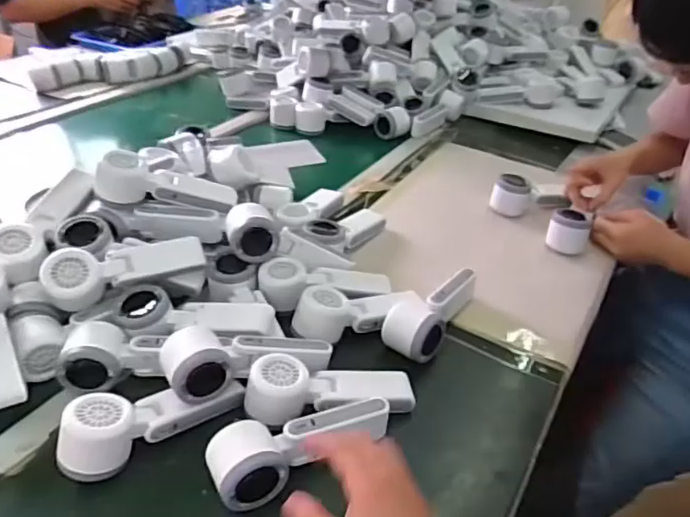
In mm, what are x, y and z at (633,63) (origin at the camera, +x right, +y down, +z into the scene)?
(682, -463, 1331)

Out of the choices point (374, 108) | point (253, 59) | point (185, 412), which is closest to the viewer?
point (185, 412)

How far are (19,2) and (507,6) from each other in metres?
1.369

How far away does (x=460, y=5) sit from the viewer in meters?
1.361

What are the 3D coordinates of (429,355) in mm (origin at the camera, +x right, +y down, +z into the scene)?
(95, 109, 647)

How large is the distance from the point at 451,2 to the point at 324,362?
107.3 centimetres

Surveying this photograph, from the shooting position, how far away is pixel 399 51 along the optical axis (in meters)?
1.299

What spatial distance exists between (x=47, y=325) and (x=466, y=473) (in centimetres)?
45.5

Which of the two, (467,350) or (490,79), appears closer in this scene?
(467,350)

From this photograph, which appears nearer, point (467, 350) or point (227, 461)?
point (227, 461)

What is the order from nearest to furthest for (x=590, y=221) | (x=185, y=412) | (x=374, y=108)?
(x=185, y=412)
(x=590, y=221)
(x=374, y=108)

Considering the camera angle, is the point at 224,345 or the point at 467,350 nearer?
the point at 224,345

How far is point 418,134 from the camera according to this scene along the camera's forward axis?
1.157 metres

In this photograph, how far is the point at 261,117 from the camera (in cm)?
121.5

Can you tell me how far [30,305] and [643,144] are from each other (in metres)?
0.964

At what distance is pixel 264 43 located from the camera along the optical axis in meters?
1.435

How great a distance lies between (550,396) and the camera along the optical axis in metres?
0.610

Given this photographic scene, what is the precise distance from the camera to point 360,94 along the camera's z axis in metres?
1.202

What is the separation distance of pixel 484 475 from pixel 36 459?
40.6 cm

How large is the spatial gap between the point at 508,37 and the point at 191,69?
798 mm

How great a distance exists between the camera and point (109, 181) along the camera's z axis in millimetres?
712

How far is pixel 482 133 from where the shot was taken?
119.6 cm

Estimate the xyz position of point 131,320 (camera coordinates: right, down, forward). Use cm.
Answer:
(-22.7, 6.6, 63.6)
